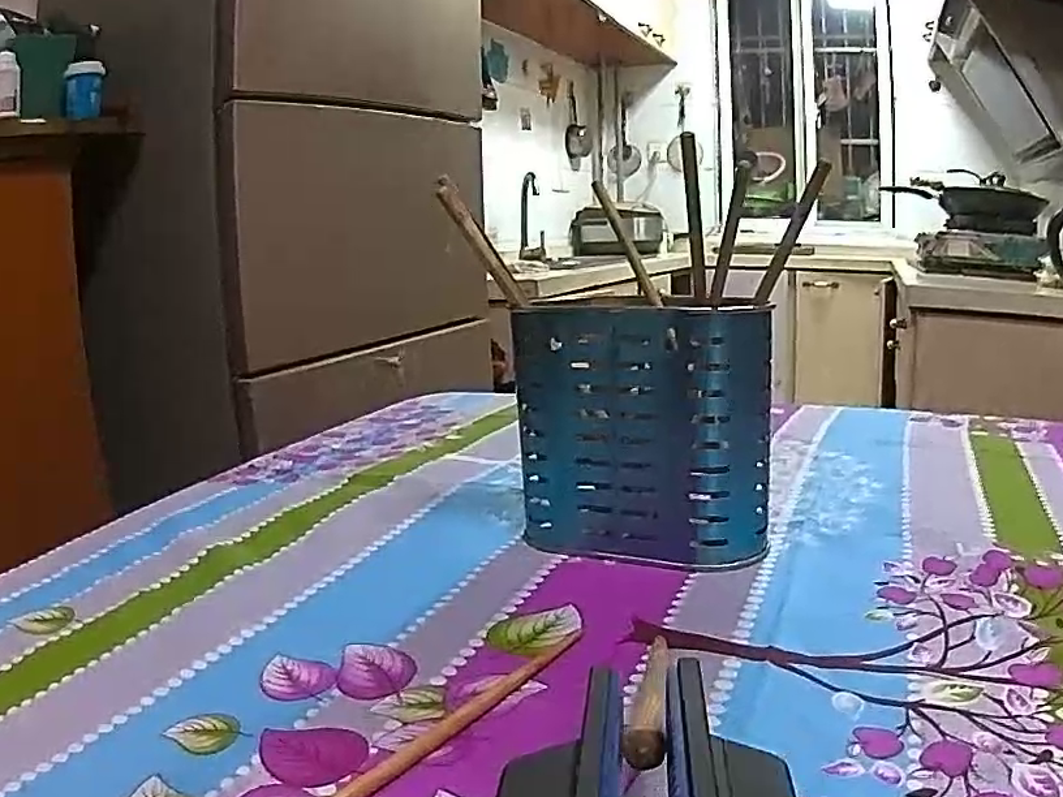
deeper object, the blue perforated utensil holder vs the fridge - the fridge
the wooden chopstick located at [412, 752] to the blue perforated utensil holder located at [641, 435] dist - 211 mm
distance the fridge located at [326, 80] to the flowered tablecloth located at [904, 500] - 901 mm
camera-to-wooden chopstick distance - 275 mm
